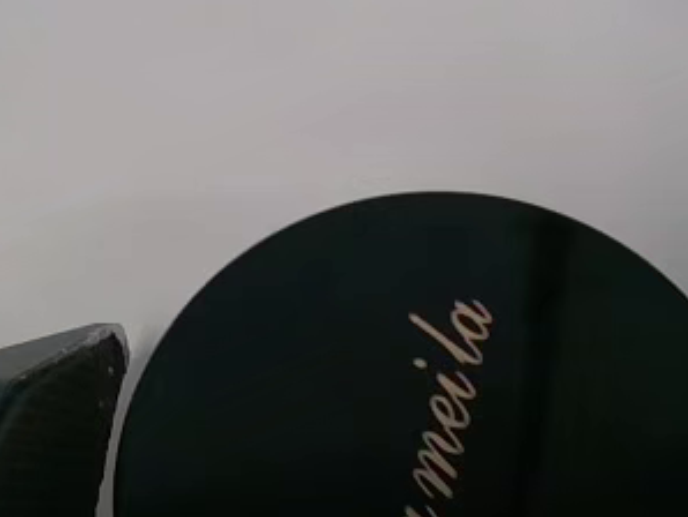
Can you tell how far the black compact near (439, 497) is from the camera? 8cm
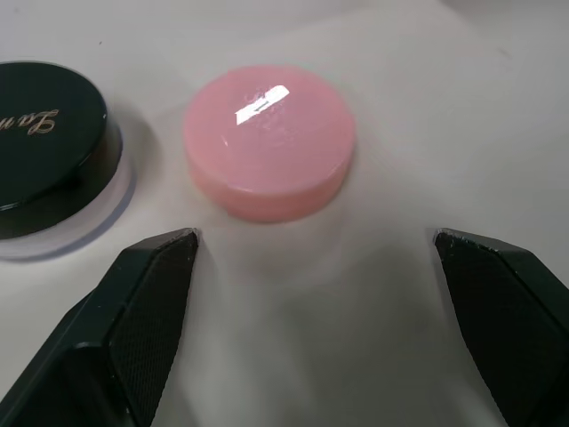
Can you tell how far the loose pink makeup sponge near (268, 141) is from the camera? 10cm
